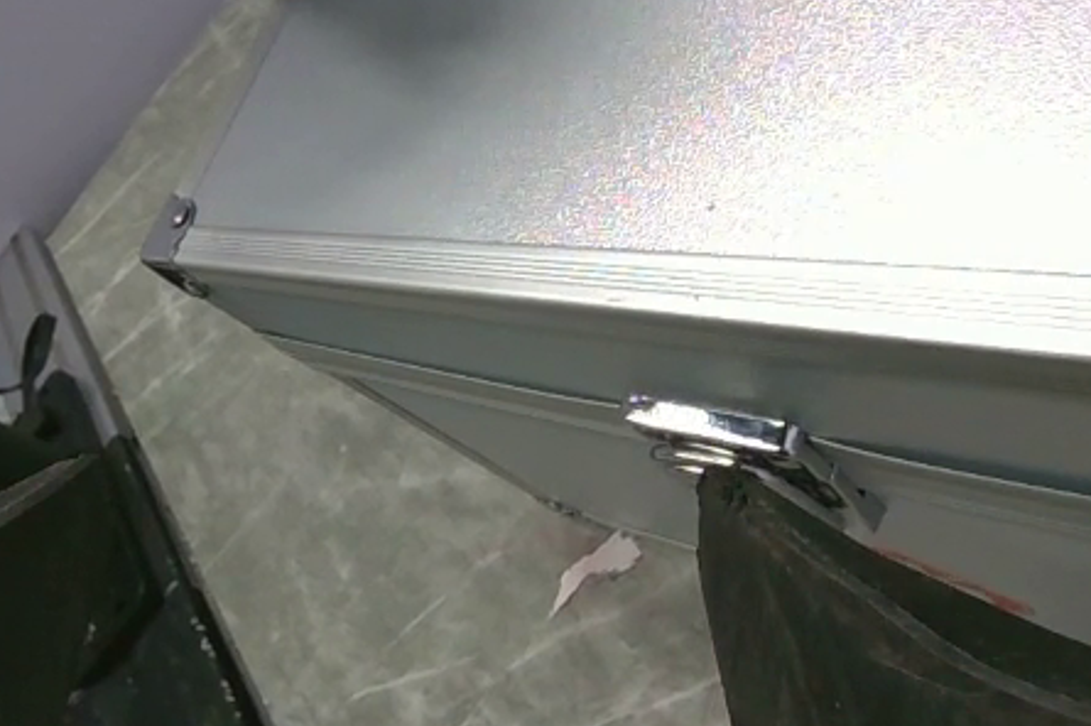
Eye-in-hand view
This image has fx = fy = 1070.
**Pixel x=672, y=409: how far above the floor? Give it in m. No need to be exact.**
about 0.14 m

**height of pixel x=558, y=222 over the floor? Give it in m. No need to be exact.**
about 0.16 m

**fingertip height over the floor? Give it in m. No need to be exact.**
about 0.16 m

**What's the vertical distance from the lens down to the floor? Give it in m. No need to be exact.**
about 0.26 m

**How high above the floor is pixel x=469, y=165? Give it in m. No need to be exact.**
about 0.16 m

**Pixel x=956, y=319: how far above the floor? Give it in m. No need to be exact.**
about 0.16 m

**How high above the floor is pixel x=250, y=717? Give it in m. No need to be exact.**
about 0.00 m

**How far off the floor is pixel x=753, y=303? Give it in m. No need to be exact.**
about 0.16 m

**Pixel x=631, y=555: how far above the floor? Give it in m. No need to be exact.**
about 0.00 m

